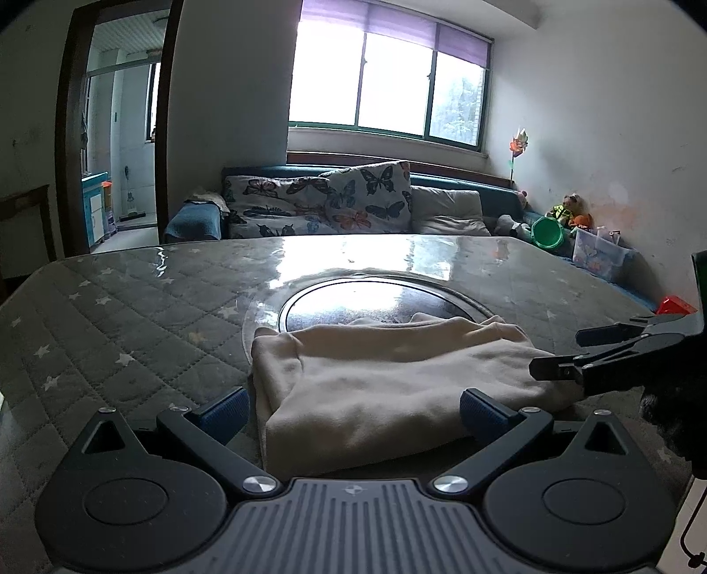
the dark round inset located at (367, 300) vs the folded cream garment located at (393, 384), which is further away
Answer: the dark round inset
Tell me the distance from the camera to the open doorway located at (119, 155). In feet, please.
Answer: approximately 9.9 ft
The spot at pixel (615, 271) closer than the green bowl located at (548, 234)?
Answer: yes
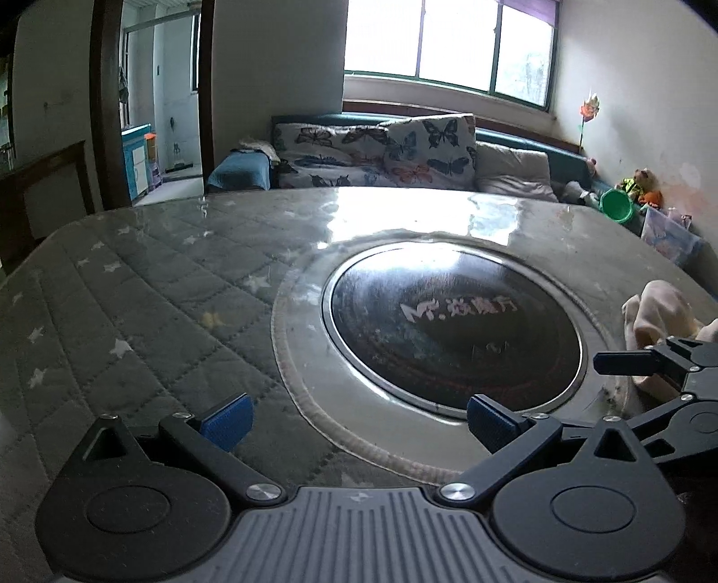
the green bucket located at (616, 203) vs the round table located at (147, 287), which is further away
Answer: the green bucket
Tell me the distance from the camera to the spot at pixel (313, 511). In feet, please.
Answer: approximately 0.2 ft
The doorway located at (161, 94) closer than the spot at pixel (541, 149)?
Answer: no
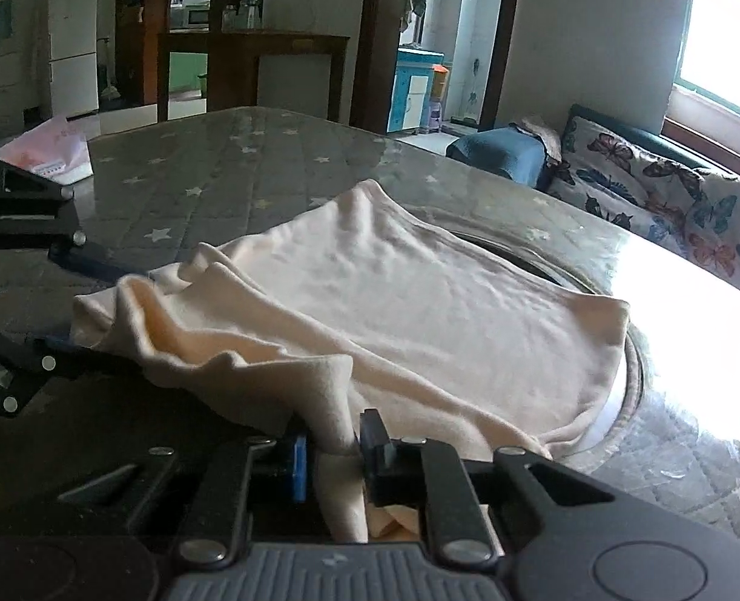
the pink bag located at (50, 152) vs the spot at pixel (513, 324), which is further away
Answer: the pink bag located at (50, 152)
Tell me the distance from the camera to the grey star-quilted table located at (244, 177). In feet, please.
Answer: approximately 1.6 ft
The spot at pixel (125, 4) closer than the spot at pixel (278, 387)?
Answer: no
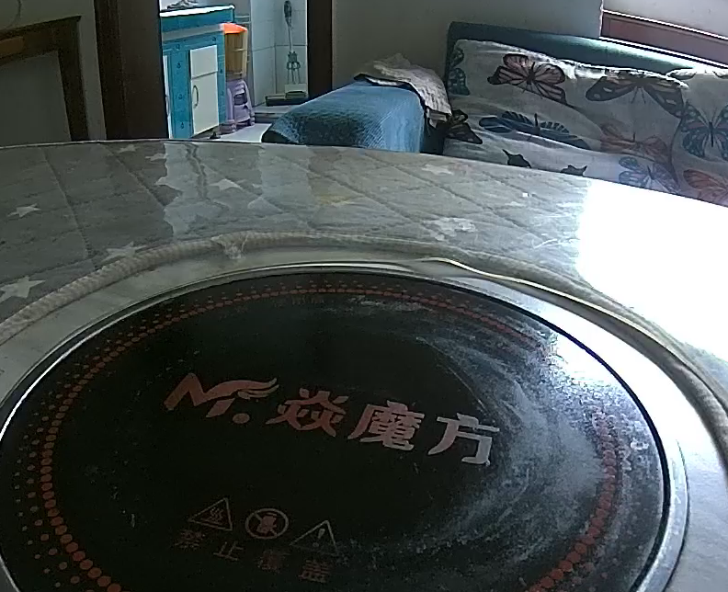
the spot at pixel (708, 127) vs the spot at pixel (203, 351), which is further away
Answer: the spot at pixel (708, 127)
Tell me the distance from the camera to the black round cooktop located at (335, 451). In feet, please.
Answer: approximately 0.7 ft
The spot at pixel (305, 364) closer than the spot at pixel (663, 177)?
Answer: yes
